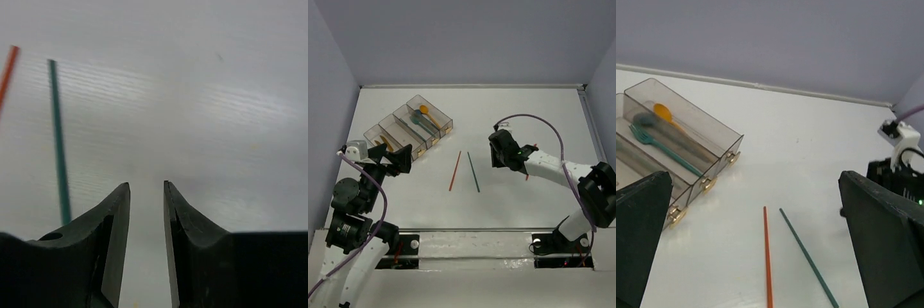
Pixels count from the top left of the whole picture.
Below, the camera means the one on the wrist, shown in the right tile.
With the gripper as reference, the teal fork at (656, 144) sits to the left.
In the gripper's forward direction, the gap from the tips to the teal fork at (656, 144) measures 0.260 metres.
